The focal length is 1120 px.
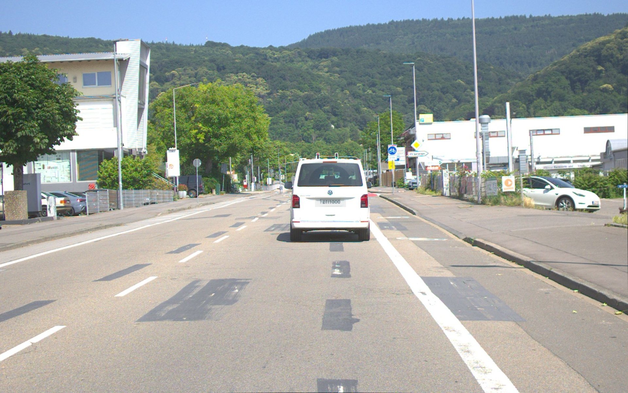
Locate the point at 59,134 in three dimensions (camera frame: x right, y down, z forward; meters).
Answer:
(-10.19, -2.34, 45.24)

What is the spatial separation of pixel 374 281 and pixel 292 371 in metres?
7.97

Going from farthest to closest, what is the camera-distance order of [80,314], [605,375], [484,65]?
[484,65] > [80,314] > [605,375]

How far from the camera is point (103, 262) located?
2197 centimetres

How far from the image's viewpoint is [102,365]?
9229 mm

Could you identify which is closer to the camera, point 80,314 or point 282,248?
point 80,314

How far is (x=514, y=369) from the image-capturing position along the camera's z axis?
885 centimetres

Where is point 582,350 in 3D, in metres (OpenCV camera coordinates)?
(2.39, 1.38, 9.91)

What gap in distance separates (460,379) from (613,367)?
140cm

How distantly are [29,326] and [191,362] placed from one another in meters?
3.50

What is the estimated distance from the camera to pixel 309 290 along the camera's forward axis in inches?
605

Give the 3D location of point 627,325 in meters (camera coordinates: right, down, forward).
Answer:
(3.22, 1.35, 11.45)

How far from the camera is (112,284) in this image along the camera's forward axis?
16782 mm

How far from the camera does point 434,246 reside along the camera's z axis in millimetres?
25013

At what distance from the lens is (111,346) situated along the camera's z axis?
33.8 feet

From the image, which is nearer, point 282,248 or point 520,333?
point 520,333

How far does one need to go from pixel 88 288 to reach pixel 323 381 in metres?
8.85

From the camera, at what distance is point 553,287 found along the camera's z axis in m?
15.5

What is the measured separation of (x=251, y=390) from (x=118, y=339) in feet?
10.2

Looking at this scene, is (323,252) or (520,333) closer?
(520,333)

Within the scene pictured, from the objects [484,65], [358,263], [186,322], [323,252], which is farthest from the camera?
[484,65]

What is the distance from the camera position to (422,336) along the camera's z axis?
10718 millimetres

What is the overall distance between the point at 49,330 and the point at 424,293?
5.31 meters
